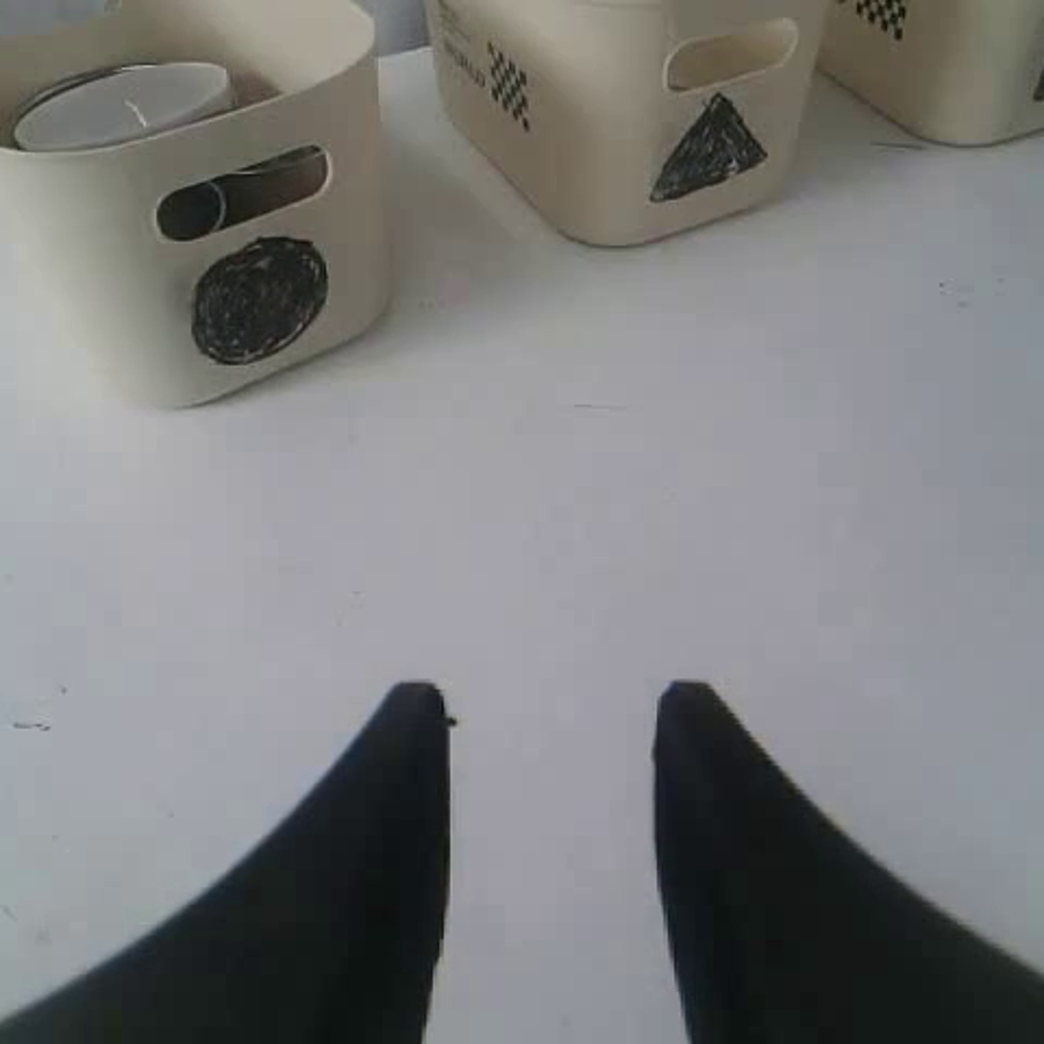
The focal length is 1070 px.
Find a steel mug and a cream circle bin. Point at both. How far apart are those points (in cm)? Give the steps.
Steel mug: at (122, 103), depth ≈ 58.2 cm
Cream circle bin: at (257, 305), depth ≈ 48.6 cm
Difference across the image ≈ 15.7 cm
Depth difference = 58.2 - 48.6 = 9.6 cm
Distance = sqrt(difference across the image^2 + depth difference^2) = sqrt(15.7^2 + 9.6^2) = 18.4 cm
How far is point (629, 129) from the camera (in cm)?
53.6
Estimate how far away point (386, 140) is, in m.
0.695
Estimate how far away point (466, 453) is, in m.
0.490
